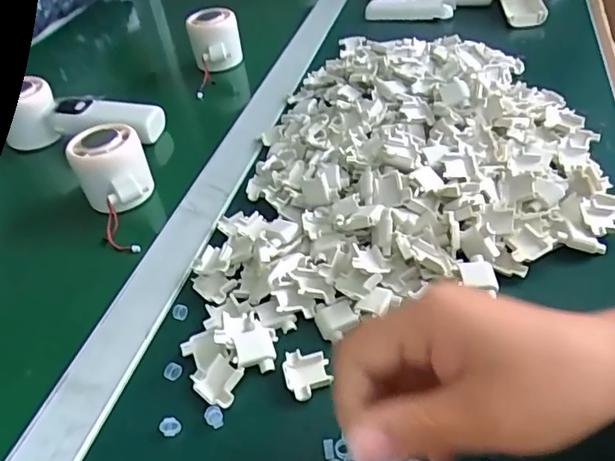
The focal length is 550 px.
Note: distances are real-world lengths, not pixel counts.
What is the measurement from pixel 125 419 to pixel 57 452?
3.7cm

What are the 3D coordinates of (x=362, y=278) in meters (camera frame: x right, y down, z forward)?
(0.033, 0.029, 0.336)

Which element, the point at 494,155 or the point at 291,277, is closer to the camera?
the point at 291,277

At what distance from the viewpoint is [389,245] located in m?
0.347

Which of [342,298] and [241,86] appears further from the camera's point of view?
[241,86]

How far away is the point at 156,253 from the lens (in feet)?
1.326

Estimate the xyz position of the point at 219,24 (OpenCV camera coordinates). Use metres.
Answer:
(-0.099, -0.230, 0.617)

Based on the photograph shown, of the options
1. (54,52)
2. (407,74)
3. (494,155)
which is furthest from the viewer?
(54,52)

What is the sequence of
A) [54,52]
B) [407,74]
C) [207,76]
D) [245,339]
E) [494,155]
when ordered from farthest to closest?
[54,52], [207,76], [407,74], [494,155], [245,339]

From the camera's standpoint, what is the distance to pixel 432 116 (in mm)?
449

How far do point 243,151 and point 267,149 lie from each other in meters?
0.025

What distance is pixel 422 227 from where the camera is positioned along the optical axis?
0.353 meters

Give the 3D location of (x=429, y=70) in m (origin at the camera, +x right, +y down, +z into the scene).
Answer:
(0.114, -0.150, 0.517)

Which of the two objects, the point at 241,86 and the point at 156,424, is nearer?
the point at 156,424

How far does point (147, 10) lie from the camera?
3.568 feet

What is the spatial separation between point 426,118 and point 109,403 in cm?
31.4

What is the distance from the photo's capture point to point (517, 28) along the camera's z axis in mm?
634

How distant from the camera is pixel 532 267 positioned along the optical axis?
343 millimetres

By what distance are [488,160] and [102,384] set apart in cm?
30.4

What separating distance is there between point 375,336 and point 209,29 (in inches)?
19.80

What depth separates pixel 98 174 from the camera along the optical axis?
1.419 feet

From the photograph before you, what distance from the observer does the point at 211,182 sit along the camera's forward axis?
46.4 centimetres

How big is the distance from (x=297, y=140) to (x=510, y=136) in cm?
17.1
